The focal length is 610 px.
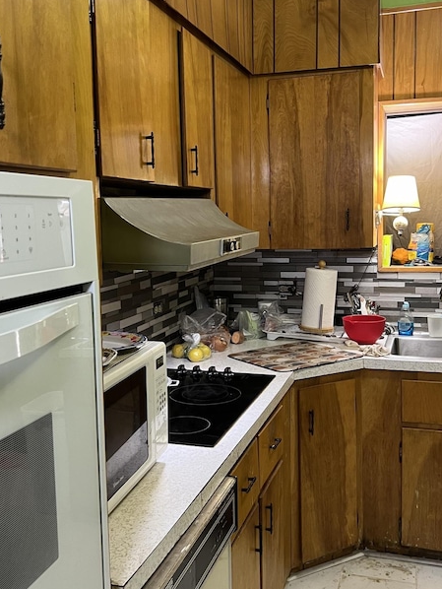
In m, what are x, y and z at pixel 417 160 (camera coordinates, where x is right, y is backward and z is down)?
(1.02, -3.14, -0.70)

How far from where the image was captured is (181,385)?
7.18 ft

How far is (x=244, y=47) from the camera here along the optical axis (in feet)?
8.88

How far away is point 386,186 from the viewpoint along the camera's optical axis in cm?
316

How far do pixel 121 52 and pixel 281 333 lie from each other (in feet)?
5.49

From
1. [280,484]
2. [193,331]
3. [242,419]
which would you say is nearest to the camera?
[242,419]

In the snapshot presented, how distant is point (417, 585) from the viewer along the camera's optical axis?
8.25ft

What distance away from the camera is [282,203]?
9.62 ft

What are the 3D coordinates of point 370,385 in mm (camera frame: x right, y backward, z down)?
(629, -2583, 381)

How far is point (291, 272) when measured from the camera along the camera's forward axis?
3.24 meters

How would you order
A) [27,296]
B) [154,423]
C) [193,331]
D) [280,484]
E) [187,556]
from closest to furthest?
[27,296], [187,556], [154,423], [280,484], [193,331]

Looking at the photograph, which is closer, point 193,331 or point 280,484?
point 280,484

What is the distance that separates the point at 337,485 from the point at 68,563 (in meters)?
1.95

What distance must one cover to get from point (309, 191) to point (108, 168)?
153 cm

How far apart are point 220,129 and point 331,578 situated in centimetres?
190

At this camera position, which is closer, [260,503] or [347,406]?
[260,503]

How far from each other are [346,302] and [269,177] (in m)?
0.78

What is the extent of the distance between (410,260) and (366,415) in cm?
92

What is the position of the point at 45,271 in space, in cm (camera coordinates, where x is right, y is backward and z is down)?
(-22, -75, -3)

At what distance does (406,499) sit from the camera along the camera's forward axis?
2.62 metres

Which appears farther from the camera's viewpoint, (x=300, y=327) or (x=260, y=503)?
(x=300, y=327)

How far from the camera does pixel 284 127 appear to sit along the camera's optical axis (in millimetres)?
2875

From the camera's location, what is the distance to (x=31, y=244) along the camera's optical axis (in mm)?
722
